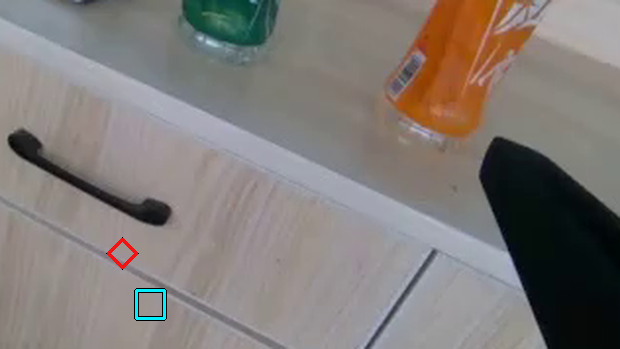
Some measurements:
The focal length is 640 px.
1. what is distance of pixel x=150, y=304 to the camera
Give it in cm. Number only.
47.4
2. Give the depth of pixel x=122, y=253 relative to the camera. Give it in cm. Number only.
45.2
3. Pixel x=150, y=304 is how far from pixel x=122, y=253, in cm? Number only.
5.0
